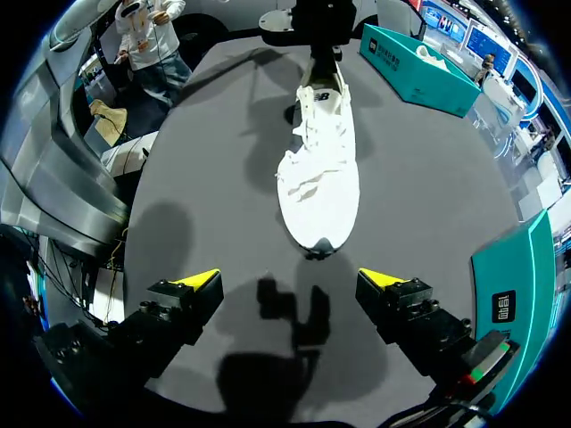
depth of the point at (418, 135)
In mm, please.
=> The depth is 326 mm.
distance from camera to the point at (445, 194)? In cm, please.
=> Around 26.5 cm.
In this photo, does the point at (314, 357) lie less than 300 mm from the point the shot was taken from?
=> yep
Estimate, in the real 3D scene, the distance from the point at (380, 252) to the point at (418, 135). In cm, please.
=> My estimate is 28.8 cm.
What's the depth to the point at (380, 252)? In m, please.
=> Maybe 0.231 m.
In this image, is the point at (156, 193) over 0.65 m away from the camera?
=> nope
